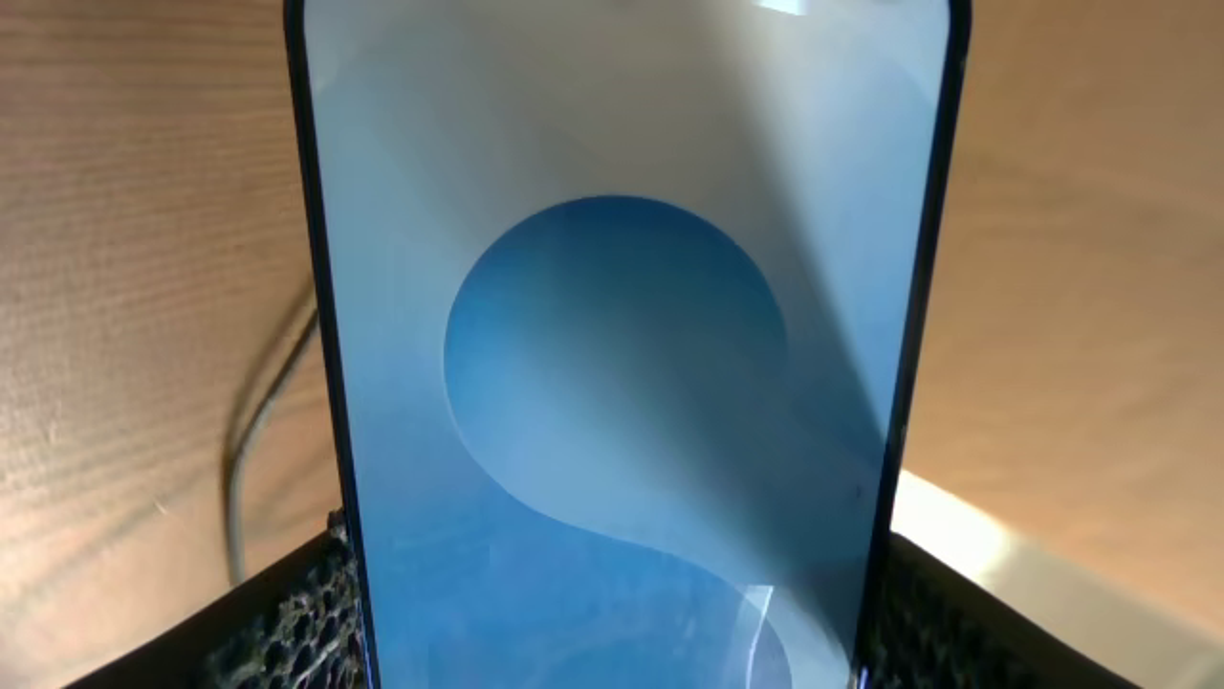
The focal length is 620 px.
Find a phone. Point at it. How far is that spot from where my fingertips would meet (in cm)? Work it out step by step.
Where the fingertips would meet: at (610, 565), depth ≈ 9.5 cm
Phone: at (626, 180), depth ≈ 7.4 cm
Forward = object depth − fingertip depth = 7.4 − 9.5 = -2.1 cm
Right of the fingertips ≈ 0.2 cm
Down from the fingertips ≈ -5.3 cm
Distance = √(forward² + right² + down²) = √((-2.1)² + 0.2² + (-5.3)²) = 5.7 cm
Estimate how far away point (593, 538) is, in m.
0.088
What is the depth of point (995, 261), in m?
0.702
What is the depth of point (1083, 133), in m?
0.623
